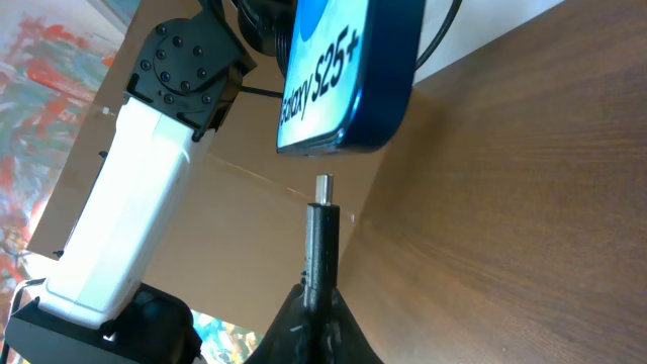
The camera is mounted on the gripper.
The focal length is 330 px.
From the camera, how far is the point at (372,276)? No need to be exact.
27 inches

Taking depth into account, what's the distance between the point at (28,131) and the plug located at (320,238)? No need to be exact.
98 inches

Which one's nearer, the plug located at (320,238) or the point at (618,209)?
the plug located at (320,238)

Tell me the distance from the viewpoint to the point at (516,246). No need to be exact.
15 inches

Where along the depth axis is the point at (397,276), counting from the camera? No need to be exact.
24 inches

